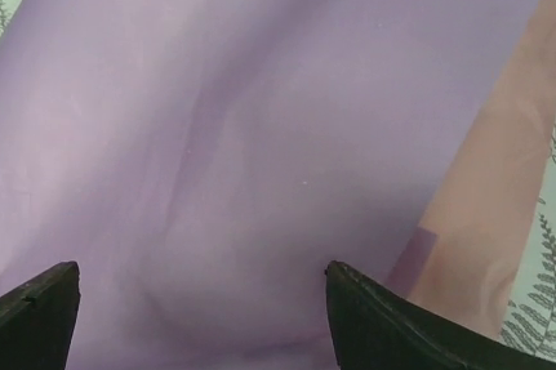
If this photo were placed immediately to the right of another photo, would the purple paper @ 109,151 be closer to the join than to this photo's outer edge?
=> Yes.
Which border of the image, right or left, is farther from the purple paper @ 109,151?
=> Right.
